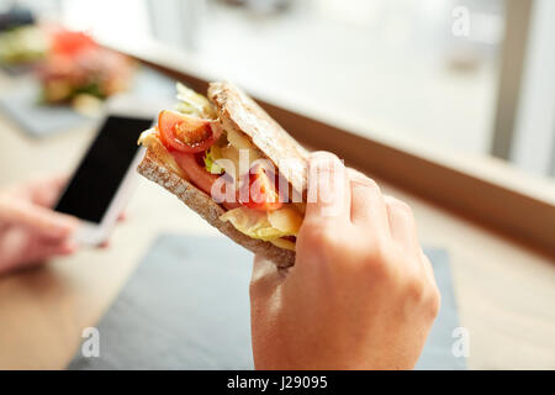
In this photo, of the smartphone and the toasted bread slice at column 209, row 209, the more distant one is the smartphone.
Seen from the camera, the spot at pixel column 382, row 338 lies at a depth of 40.4 cm.
The spot at pixel column 411, row 330 lies at roughly 41.1 cm from the camera.
In the real scene, the smartphone at column 105, row 175 and the toasted bread slice at column 209, row 209 are separated by 20.3 cm, point to point.
The estimated depth of the spot at pixel column 381, row 132 from the camera is 70.0 cm.
The scene depth at the spot at pixel column 315, row 314 is 39.8 cm.
